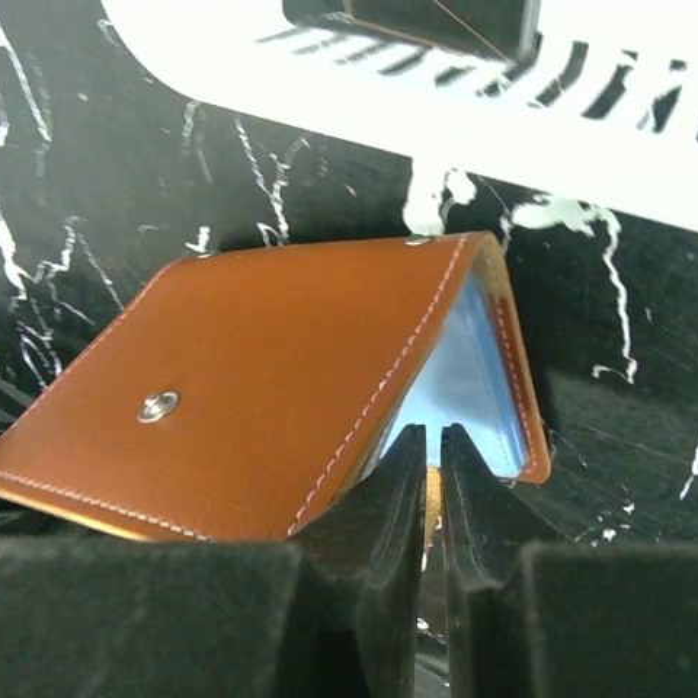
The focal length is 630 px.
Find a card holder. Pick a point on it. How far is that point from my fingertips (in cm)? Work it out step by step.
Where the fingertips would meet: pixel (430, 436), depth: about 14.9 cm
Card holder: pixel (226, 410), depth: about 13.4 cm
Forward = object depth - fingertip depth = 13.4 - 14.9 = -1.5 cm
Right of the fingertips: about -4.3 cm
Down from the fingertips: about -0.7 cm
Distance = sqrt(forward^2 + right^2 + down^2) = sqrt((-1.5)^2 + (-4.3)^2 + (-0.7)^2) = 4.6 cm
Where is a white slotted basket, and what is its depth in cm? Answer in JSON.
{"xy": [525, 117], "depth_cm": 9.6}
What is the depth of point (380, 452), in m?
0.123
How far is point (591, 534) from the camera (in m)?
0.193
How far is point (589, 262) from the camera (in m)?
0.148
